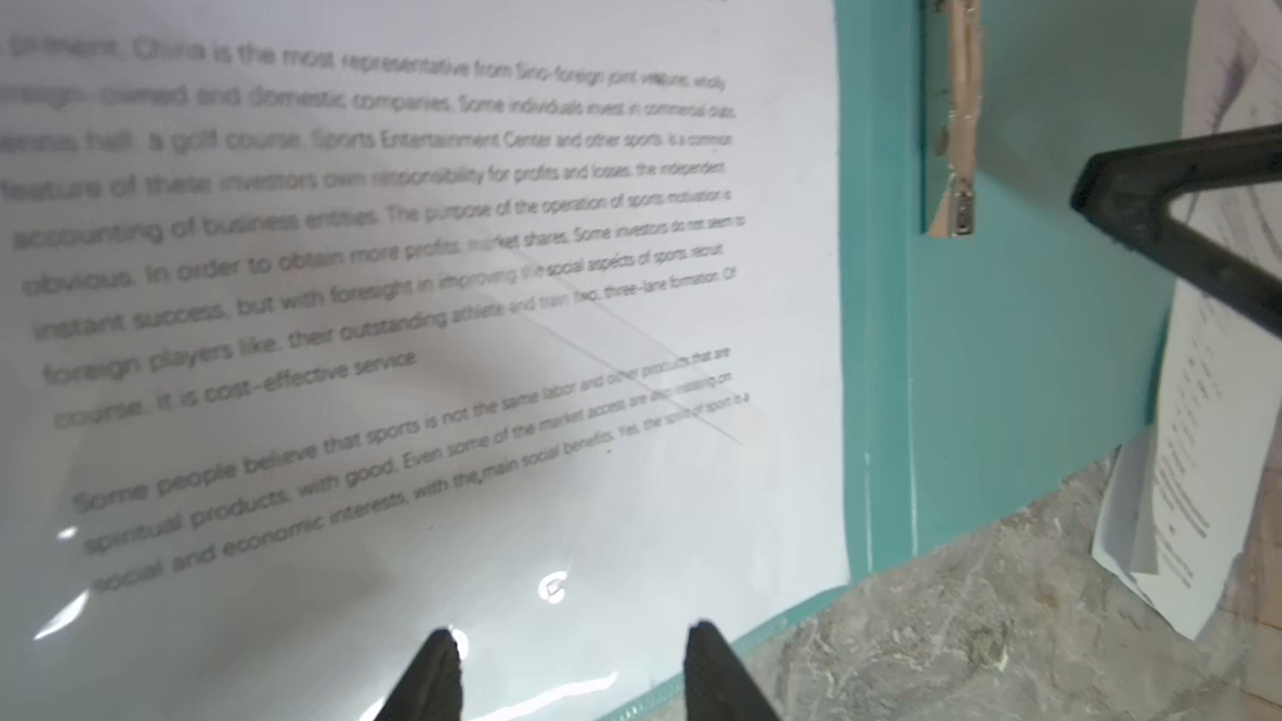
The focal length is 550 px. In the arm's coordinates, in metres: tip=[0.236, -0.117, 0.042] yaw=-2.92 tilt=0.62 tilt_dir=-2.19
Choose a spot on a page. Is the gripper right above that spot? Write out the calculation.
Page: at (323, 317)
Where the gripper would land: (498, 578)
Gap right in the picture ≈ -0.034 m
Gap up in the picture ≈ 0.055 m
Picture right, in the arm's axes = (cos(yaw), sin(yaw)) = (cos(-2.92), sin(-2.92)) = (-0.976, -0.220)
Picture up, in the arm's axes = (-sin(yaw), cos(yaw)) = (0.220, -0.976)
Move = gap right × picture right + gap up × picture up = -0.034 × (-0.976, -0.220) + 0.055 × (0.220, -0.976) = (0.045, -0.046) m
Target = tip + move = (0.236, -0.117) + (0.045, -0.046) = (0.281, -0.163) m
Length of the move = √(0.045² + (-0.046)²) = 0.064 m
Lined up (within 0.02 m)? 0.064 ≥ 0.02, so no
